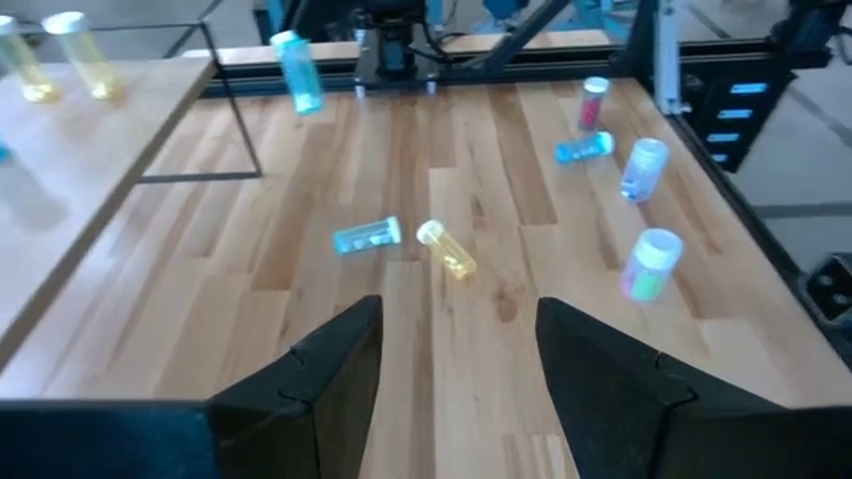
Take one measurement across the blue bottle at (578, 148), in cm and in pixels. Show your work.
Physical span: about 7.0 cm
Edges: (554, 154), (613, 141)
Apparent span = sqrt((613 - 554)^2 + (154 - 141)^2) = 60 px
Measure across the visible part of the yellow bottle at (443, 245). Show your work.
Physical span: about 6.6 cm
Edges: (423, 225), (471, 273)
Apparent span = sqrt((471 - 423)^2 + (273 - 225)^2) = 68 px
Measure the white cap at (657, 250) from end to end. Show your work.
Physical span: about 3.4 cm
Edges: (649, 267), (667, 231)
Apparent span = sqrt((667 - 649)^2 + (267 - 231)^2) = 40 px
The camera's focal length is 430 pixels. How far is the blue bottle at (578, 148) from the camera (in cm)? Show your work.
Distance = focal length * physical span / apparent span = 430 * 7.0 / 60 = 50.2 cm
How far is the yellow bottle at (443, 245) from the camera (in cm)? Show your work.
Distance = focal length * physical span / apparent span = 430 * 6.6 / 68 = 41.7 cm
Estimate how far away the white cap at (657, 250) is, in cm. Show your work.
Distance = focal length * physical span / apparent span = 430 * 3.4 / 40 = 36.5 cm
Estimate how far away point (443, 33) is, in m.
0.657
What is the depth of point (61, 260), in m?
0.240
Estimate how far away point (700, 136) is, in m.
0.709
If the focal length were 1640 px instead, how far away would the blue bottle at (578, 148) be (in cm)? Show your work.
Distance = focal length * physical span / apparent span = 1640 * 7.0 / 60 = 191.3 cm
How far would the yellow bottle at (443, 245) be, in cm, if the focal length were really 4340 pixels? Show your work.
Distance = focal length * physical span / apparent span = 4340 * 6.6 / 68 = 421.2 cm
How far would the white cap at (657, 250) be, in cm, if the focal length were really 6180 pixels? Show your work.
Distance = focal length * physical span / apparent span = 6180 * 3.4 / 40 = 525.3 cm
